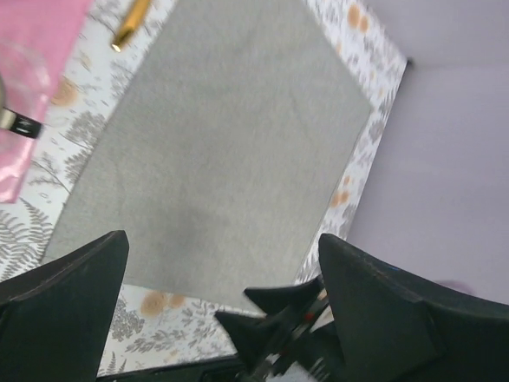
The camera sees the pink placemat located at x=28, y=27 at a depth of 30.5 cm.
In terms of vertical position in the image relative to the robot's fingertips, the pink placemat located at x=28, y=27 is further up.
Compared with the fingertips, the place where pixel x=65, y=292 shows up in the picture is lower.
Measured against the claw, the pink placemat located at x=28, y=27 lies left.
